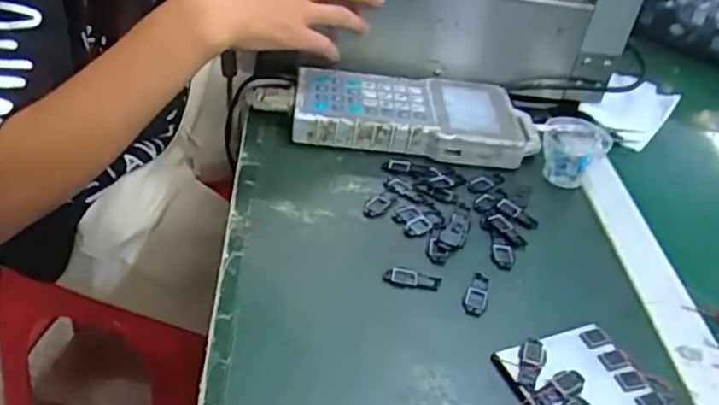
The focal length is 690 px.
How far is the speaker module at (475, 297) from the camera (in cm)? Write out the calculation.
Endpoints: (481, 273), (471, 315)
Physical size: about 3.0 cm
Apparent size = sqrt((481 - 471)^2 + (315 - 273)^2) = 43 px
Distance from the camera = focal length * physical size / apparent size = 690 * 3.0 / 43 = 48.1 cm
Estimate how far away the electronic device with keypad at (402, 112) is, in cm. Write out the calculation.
Endpoints: (294, 105), (536, 131)
Physical size: about 22.4 cm
Apparent size = sqrt((536 - 294)^2 + (131 - 105)^2) = 243 px
Distance from the camera = focal length * physical size / apparent size = 690 * 22.4 / 243 = 63.6 cm
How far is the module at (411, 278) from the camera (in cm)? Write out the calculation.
Endpoints: (384, 273), (439, 285)
Physical size: about 4.0 cm
Apparent size = sqrt((439 - 384)^2 + (285 - 273)^2) = 56 px
Distance from the camera = focal length * physical size / apparent size = 690 * 4.0 / 56 = 49.3 cm
